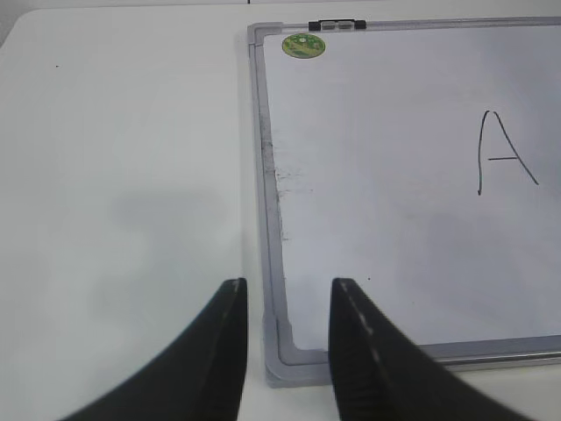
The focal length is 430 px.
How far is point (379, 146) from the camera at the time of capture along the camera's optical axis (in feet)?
1.40

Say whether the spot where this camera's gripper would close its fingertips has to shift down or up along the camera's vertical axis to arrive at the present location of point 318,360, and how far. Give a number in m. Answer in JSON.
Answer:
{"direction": "down", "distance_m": 0.079}

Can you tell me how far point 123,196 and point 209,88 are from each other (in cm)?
16.6

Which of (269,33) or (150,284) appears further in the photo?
(269,33)

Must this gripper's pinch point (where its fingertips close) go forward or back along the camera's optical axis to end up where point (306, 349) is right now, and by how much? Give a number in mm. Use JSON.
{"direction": "forward", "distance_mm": 184}

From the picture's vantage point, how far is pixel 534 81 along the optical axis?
1.607 ft

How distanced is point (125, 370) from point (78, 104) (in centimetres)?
29.5

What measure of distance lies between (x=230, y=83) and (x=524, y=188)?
1.040 feet

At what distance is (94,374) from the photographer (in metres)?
0.29

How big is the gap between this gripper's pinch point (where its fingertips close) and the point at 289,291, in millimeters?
215

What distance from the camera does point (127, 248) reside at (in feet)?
1.17

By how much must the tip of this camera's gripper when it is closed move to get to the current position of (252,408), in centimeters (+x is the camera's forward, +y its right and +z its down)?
(16.2, -2.1, 10.3)

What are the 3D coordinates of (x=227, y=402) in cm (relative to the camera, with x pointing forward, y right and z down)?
(8.8, -1.1, 4.2)

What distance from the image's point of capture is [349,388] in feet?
0.31

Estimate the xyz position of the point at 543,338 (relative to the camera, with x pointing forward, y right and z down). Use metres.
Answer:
(0.311, 0.188, 0.102)

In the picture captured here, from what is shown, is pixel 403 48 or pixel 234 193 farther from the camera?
pixel 403 48

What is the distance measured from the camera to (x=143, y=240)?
14.17 inches

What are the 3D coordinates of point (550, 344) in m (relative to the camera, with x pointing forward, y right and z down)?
(0.308, 0.192, 0.105)

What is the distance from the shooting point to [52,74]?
493 millimetres

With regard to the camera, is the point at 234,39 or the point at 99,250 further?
the point at 234,39

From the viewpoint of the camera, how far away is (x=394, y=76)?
1.621 feet

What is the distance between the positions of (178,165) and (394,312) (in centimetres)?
23.4

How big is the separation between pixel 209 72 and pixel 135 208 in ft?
0.66

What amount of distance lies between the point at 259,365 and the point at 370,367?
241 millimetres

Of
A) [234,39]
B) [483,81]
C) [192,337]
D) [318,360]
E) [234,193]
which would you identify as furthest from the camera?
[234,39]

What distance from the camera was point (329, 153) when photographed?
42.2cm

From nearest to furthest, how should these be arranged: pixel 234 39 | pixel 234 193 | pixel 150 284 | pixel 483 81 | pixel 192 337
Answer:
pixel 192 337
pixel 150 284
pixel 234 193
pixel 483 81
pixel 234 39
